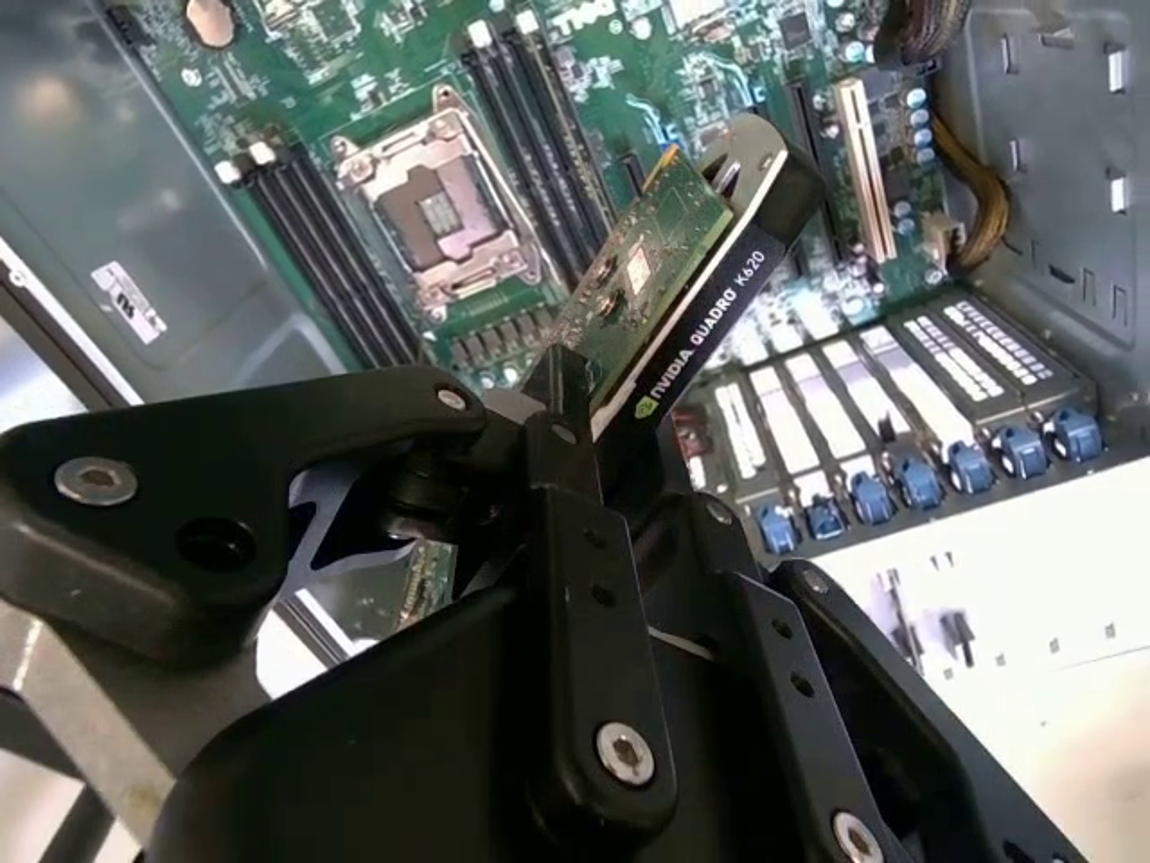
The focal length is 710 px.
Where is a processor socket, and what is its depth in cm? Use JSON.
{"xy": [450, 214], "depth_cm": 35.1}
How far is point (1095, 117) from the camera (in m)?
0.23
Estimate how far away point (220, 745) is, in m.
0.06
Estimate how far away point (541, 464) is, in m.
0.11
